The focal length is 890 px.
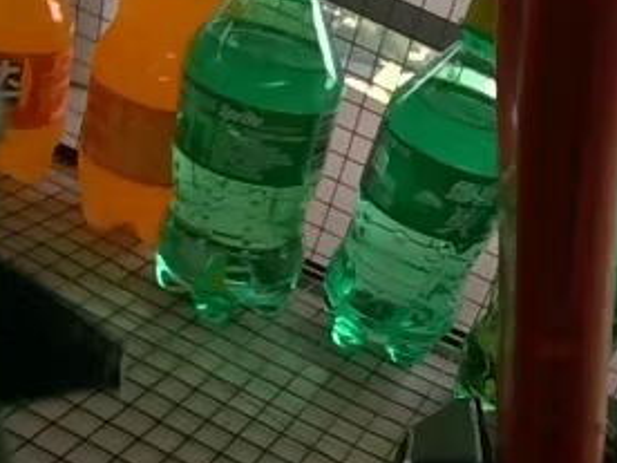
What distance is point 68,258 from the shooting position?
15.55 inches

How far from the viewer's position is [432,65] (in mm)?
344

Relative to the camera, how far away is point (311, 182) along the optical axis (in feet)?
1.160

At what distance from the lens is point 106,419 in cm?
31.1

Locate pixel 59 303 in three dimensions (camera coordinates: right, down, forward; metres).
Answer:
(-0.039, 0.012, 0.146)

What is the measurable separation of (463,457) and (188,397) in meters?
0.270

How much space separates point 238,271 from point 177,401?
0.200 feet

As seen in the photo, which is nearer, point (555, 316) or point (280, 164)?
point (555, 316)

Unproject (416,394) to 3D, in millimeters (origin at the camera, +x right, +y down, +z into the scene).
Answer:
(46, 70, 371)

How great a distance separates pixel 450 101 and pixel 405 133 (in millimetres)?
20

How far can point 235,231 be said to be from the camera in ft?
1.162

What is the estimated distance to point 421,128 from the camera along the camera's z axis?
1.095 feet

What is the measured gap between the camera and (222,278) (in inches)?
14.44

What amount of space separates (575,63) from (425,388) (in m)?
0.332

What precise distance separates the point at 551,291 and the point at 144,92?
33.6cm

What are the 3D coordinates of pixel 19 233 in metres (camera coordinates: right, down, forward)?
(-0.122, 0.002, 0.401)

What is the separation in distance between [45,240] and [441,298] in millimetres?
173

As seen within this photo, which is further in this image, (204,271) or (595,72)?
(204,271)

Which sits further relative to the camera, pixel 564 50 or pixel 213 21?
pixel 213 21

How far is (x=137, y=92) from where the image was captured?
0.379 metres

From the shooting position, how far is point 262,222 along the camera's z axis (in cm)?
35.2
